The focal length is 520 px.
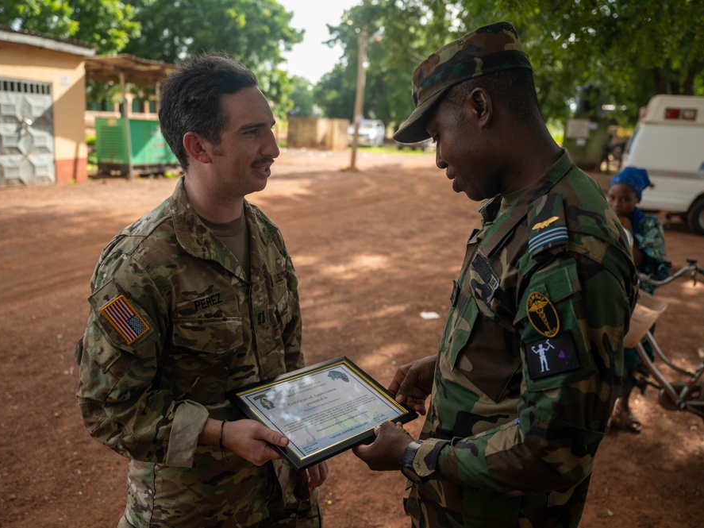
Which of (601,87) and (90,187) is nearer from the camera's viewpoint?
(90,187)

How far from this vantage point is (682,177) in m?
11.1

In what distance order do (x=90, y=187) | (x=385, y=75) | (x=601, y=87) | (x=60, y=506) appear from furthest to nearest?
(x=385, y=75), (x=601, y=87), (x=90, y=187), (x=60, y=506)

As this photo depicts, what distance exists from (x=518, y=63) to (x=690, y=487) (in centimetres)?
335

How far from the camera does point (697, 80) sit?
19.2 m

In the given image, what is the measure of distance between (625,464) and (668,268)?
144cm

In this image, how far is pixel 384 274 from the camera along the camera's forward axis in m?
7.49

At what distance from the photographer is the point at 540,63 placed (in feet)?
16.8

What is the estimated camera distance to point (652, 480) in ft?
11.4

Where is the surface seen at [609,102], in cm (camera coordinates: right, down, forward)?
(1171, -731, 2355)

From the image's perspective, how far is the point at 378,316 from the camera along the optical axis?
5948 millimetres

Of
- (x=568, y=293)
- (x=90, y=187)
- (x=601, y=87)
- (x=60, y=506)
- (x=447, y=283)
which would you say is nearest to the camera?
(x=568, y=293)

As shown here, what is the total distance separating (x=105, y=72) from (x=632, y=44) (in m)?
15.0

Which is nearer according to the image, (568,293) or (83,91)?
(568,293)

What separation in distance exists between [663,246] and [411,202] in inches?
379

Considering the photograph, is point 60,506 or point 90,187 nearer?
point 60,506

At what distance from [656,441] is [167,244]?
389cm

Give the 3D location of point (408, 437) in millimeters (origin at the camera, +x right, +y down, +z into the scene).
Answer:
(173, 533, 1602)

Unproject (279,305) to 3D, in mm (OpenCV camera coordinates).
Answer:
(-297, 171, 2168)

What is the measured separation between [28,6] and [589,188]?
19.7 metres

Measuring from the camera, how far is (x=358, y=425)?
1766 mm

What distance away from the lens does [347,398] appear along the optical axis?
1933 millimetres

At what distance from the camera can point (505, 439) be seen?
1.29m
